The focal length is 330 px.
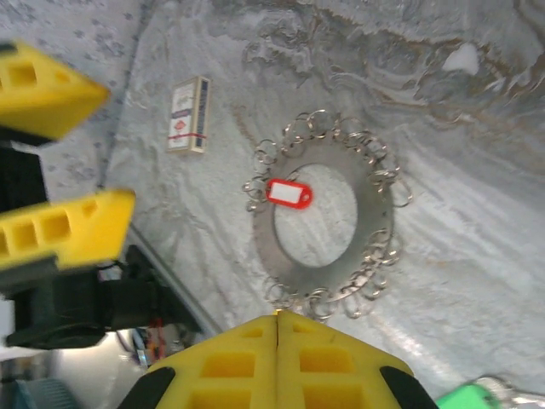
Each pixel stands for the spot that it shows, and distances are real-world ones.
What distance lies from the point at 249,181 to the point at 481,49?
214 mm

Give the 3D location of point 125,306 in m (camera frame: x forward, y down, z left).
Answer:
(0.387, 0.119, 0.173)

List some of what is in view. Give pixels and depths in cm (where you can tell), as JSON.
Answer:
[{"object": "red key", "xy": [289, 192], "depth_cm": 28.9}, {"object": "keyring", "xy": [376, 223]}]

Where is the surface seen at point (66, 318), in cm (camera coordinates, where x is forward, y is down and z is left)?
(33.0, 11.3, 20.7)

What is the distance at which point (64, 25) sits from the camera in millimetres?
517

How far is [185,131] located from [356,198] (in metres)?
0.23

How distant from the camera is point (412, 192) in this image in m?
0.22

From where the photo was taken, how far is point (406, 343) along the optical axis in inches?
8.49

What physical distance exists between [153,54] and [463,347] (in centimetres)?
53.8

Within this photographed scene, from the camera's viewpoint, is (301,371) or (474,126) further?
(474,126)

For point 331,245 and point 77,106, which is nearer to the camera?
point 77,106

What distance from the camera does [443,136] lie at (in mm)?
210

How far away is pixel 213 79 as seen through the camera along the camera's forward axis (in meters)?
0.39

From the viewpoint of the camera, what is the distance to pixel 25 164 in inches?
7.29

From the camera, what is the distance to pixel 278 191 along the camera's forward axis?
297 mm

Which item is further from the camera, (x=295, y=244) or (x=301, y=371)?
(x=295, y=244)

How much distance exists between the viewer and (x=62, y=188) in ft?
2.00

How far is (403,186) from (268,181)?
0.13m
